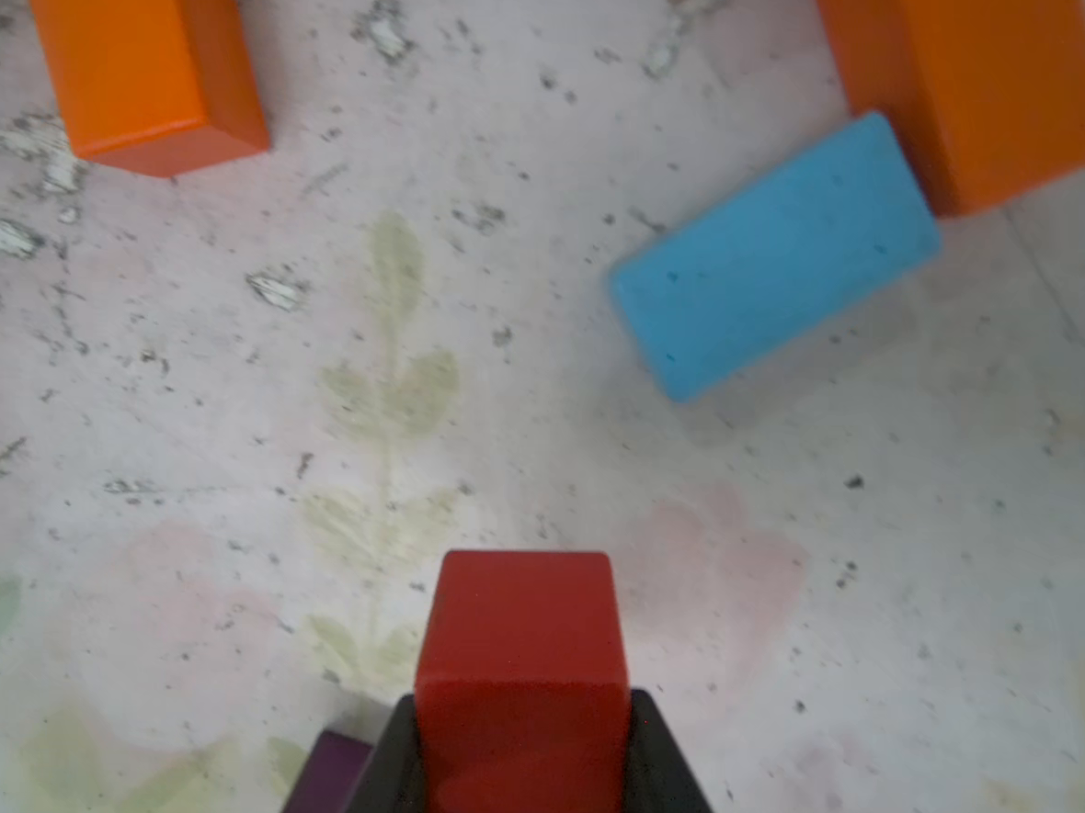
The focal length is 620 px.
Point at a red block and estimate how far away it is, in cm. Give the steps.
Position in the image: (522, 684)
Edge pixels: (422, 745), (625, 745)
Apparent size = 625 - 422 = 203 px
True size: about 2.8 cm
Distance = focal length * true size / apparent size = 620 * 2.8 / 203 = 8.6 cm
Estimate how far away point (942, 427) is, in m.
0.15
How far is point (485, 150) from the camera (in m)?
0.15
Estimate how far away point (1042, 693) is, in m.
0.16
